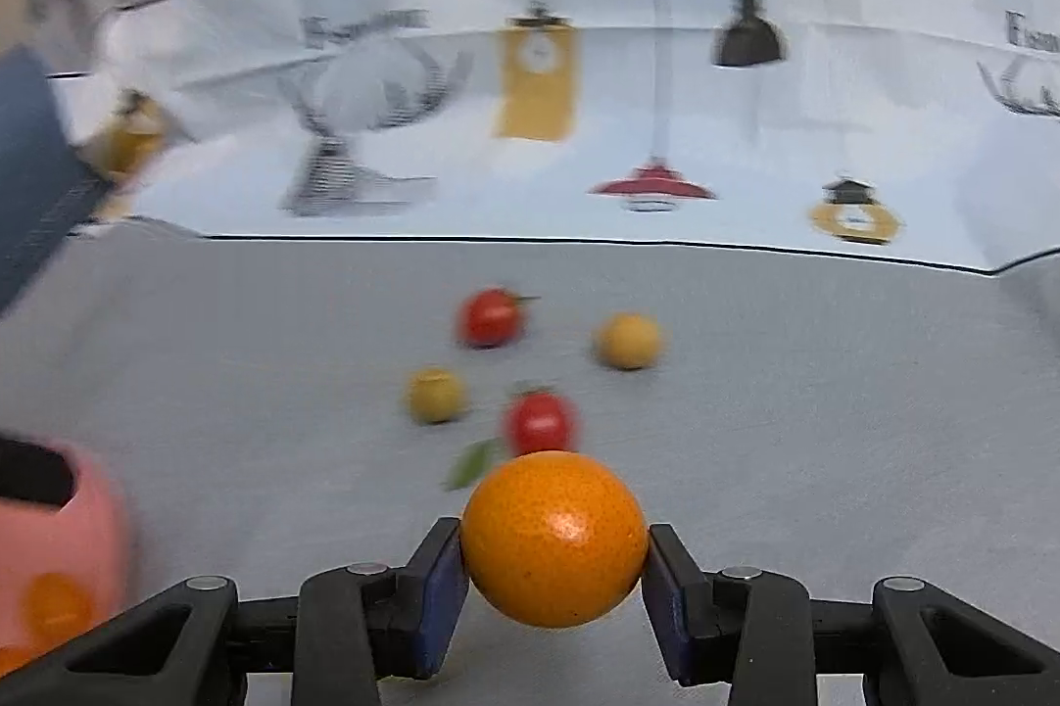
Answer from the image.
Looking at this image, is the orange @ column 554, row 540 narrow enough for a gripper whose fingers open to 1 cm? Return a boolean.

False

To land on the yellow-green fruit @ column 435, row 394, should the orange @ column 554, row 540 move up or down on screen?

Up

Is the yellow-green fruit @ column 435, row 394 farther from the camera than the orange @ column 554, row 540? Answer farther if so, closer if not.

Farther

